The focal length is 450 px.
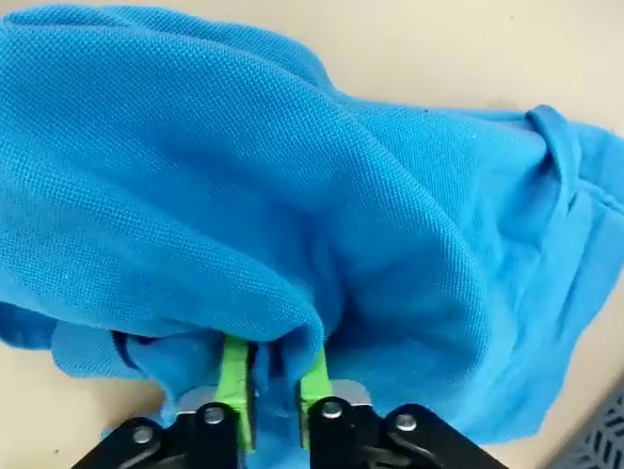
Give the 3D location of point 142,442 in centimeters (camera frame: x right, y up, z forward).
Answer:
(-3.8, -4.6, 8.7)

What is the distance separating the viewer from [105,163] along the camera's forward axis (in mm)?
97

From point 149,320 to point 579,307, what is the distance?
0.649 ft

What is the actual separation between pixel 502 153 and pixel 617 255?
10.3cm

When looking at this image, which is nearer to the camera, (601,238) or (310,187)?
(310,187)

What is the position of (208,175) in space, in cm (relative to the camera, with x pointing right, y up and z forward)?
(-2.5, 1.5, 10.8)

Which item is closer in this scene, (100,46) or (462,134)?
(100,46)

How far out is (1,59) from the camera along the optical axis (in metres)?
0.08

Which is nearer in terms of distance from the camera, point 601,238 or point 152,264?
point 152,264

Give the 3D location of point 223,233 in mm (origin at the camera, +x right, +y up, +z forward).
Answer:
(-23, 0, 113)

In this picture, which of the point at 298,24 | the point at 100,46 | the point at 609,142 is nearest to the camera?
the point at 100,46

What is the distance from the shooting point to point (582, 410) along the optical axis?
249 mm

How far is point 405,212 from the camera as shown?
0.11 meters

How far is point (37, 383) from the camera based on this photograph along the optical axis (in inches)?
7.33

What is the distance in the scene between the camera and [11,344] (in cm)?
15.4

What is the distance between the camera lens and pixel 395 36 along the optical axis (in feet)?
0.58

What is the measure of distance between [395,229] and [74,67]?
8.8 cm

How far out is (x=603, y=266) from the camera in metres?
0.19

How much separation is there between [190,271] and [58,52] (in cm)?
6.1

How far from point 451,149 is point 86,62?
0.347 feet

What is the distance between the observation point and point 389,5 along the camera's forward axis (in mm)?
173

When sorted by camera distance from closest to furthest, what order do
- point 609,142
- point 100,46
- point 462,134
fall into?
point 100,46, point 462,134, point 609,142

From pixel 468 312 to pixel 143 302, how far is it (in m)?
0.09
